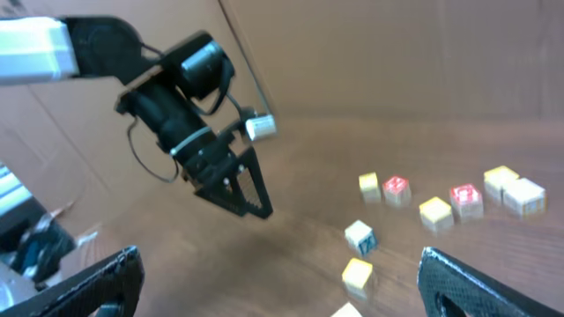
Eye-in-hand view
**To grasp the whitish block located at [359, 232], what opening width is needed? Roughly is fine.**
0.04 meters

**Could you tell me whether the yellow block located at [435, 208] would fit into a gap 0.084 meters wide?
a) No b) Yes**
b) Yes

